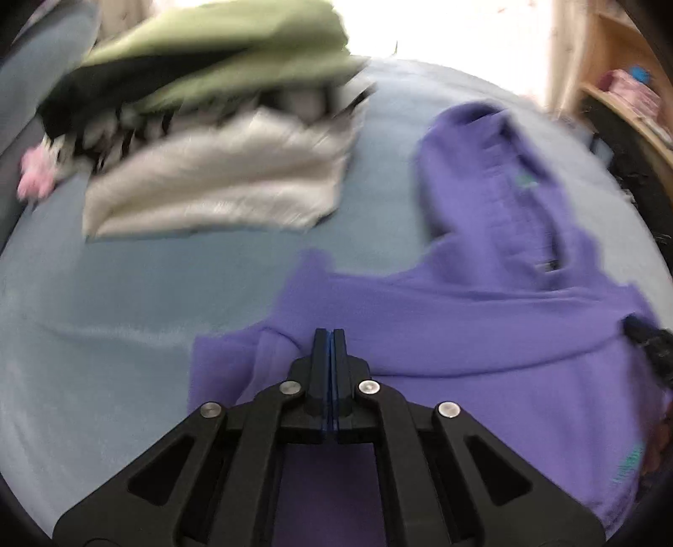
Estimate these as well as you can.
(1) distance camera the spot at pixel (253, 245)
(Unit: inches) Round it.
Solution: ~7 in
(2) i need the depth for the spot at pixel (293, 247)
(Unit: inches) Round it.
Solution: ~7 in
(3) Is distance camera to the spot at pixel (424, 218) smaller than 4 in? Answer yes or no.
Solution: No
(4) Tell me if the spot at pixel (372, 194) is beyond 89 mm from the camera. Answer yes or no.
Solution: Yes
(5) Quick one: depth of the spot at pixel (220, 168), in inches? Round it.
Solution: ~6 in
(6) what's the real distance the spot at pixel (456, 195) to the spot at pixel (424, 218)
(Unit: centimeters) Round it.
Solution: ~4 cm
